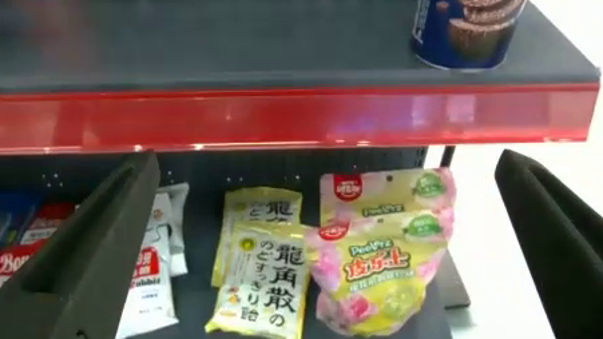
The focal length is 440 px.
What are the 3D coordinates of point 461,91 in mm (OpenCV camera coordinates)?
(103, -50, 286)

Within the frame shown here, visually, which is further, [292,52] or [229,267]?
[229,267]

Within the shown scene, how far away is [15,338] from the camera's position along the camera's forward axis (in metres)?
0.066

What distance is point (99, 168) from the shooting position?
74.7 centimetres

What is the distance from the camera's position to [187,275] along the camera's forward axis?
66.3cm

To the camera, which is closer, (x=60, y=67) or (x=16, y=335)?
(x=16, y=335)

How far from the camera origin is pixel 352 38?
0.328 m

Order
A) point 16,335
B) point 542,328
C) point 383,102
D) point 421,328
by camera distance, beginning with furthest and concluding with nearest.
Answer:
point 542,328
point 421,328
point 383,102
point 16,335

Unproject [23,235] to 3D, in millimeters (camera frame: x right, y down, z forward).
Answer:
(-444, 106, 684)

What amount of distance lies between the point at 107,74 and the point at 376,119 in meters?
0.182

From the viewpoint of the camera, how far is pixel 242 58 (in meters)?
0.307

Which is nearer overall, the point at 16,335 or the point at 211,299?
the point at 16,335

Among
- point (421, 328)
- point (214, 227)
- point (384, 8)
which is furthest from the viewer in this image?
point (214, 227)

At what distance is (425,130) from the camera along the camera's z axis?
0.967ft

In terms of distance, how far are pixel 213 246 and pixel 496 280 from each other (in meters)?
0.950

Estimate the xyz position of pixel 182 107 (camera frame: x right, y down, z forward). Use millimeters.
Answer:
(-77, -40, 281)

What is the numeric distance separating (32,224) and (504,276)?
4.018ft

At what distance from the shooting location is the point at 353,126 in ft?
0.955

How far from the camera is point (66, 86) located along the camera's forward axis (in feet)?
0.927

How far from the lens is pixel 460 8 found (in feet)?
0.879

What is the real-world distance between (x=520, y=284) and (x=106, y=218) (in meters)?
1.413

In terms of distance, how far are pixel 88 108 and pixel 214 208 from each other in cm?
48.1

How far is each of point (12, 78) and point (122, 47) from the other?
76mm
